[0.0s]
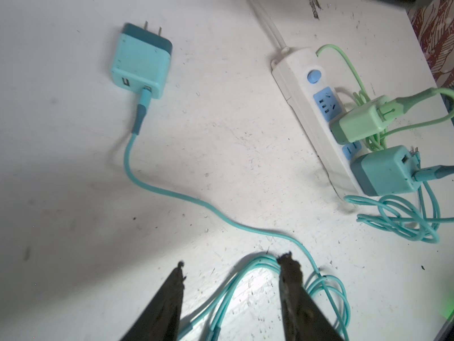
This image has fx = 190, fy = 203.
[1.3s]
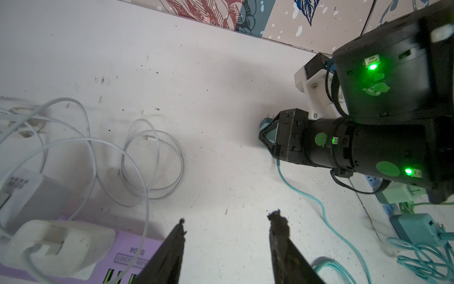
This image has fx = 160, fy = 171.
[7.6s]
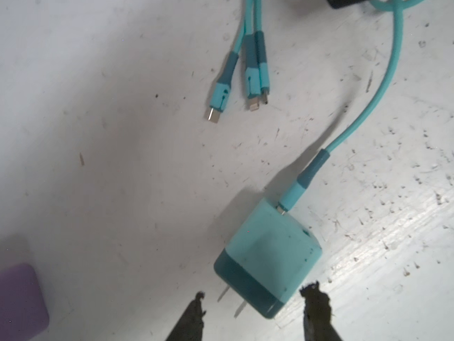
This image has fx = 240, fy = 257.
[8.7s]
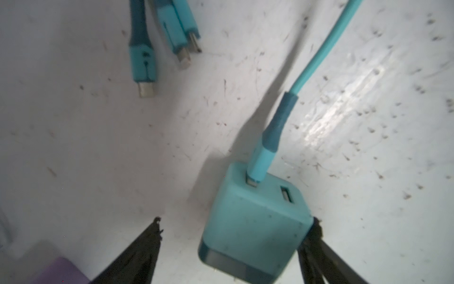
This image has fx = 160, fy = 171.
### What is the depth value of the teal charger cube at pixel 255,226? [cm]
6.7 centimeters

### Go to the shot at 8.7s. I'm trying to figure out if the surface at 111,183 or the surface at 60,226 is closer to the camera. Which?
the surface at 111,183

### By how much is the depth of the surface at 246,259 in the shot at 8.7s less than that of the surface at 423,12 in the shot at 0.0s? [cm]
35.6 centimeters

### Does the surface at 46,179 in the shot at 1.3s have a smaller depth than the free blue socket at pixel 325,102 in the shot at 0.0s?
yes

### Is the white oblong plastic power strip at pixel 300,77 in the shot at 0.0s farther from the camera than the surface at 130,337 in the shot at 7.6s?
yes

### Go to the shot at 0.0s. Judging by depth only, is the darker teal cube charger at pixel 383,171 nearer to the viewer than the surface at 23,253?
no

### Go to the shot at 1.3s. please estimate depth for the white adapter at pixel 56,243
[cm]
11.0 centimeters

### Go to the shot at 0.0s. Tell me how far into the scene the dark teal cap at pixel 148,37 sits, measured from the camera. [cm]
16.4 centimeters

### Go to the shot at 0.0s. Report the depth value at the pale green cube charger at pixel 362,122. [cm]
18.7 centimeters

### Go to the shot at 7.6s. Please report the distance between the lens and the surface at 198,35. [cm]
15.0 centimeters

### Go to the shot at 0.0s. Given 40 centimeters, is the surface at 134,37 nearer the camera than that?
yes

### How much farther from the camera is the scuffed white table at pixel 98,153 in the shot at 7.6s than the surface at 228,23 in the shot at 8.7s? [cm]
10.2 centimeters

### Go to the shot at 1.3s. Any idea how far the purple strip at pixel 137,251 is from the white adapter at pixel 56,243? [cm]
7.1 centimeters

